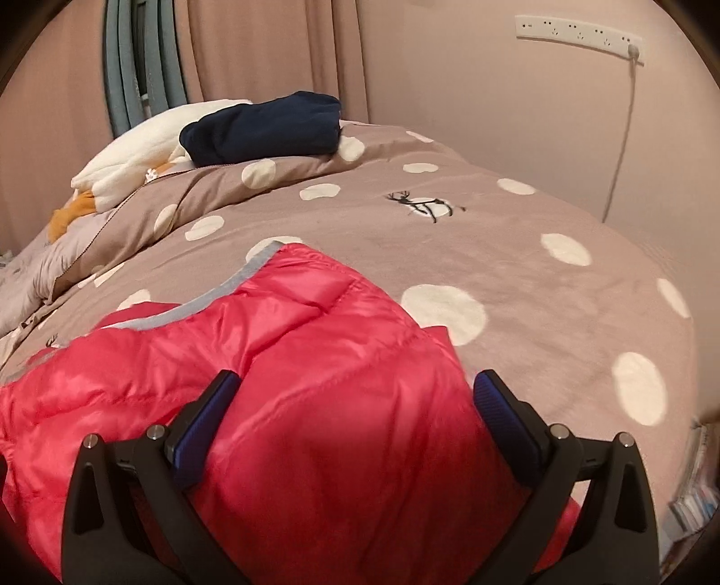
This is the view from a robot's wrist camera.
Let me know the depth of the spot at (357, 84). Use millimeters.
~1076 millimeters.
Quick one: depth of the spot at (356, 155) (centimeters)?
~48.9 centimeters.
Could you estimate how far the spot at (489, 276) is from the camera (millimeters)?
~226 millimeters.
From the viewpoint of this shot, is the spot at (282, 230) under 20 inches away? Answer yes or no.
Yes.
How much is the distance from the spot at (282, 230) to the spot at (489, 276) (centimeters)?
~24.1 centimeters.
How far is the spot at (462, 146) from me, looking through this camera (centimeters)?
~87.5 centimeters.
